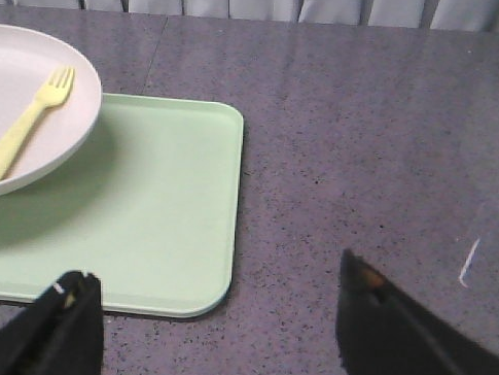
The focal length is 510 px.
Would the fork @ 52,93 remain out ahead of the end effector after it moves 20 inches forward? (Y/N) N.
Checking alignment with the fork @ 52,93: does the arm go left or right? Left.
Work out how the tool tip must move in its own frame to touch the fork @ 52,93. 6.0 inches to the left, 1.4 inches down, 14.8 inches forward.
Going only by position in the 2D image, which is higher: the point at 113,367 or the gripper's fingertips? The gripper's fingertips.
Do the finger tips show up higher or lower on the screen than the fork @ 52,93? Lower.
